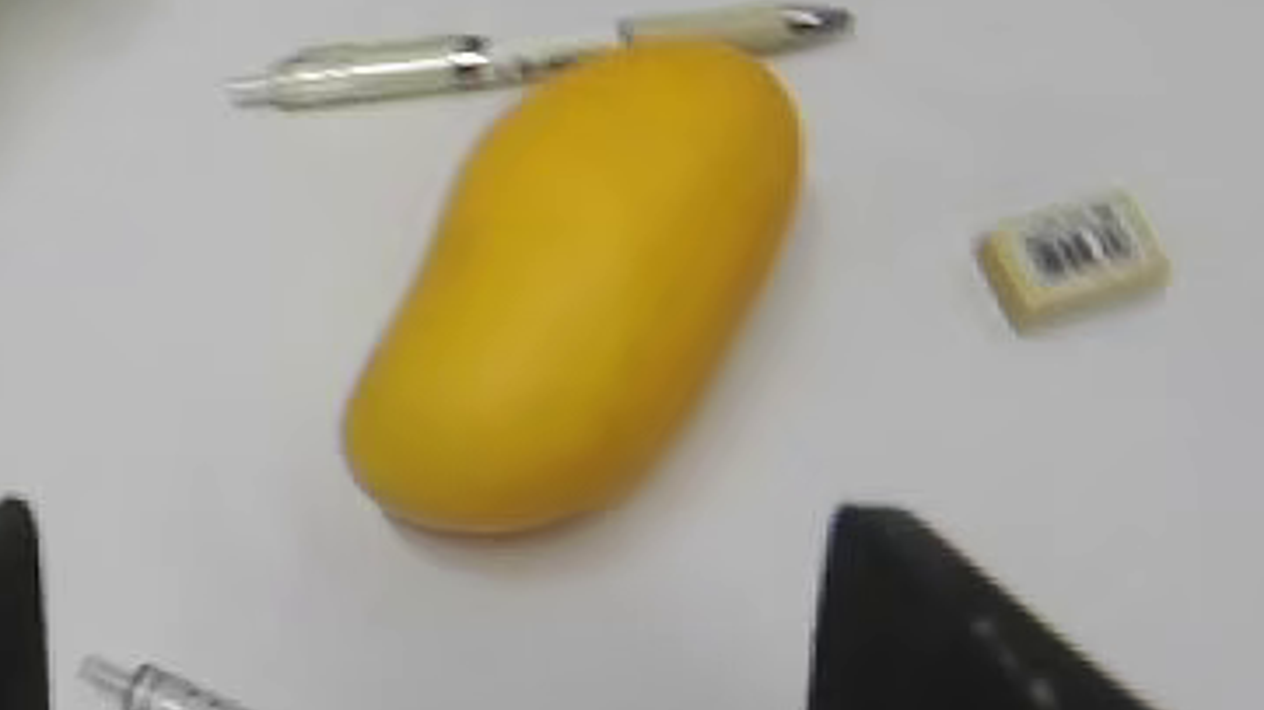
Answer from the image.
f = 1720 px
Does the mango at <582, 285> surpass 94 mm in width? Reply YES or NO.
NO.
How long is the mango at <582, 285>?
11.1 cm.
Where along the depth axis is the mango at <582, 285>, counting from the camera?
32.3 cm.
